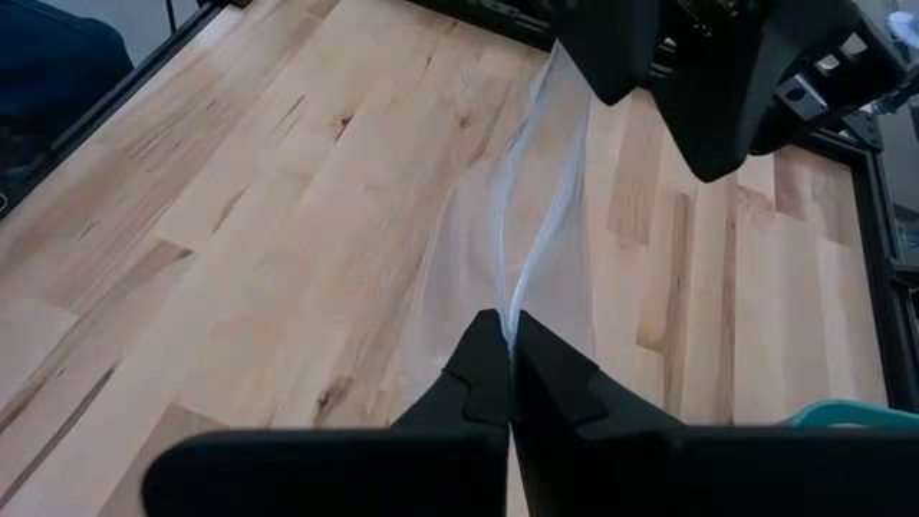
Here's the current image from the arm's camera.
The separation between the fingertips and the bag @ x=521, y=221 measures 319 mm.
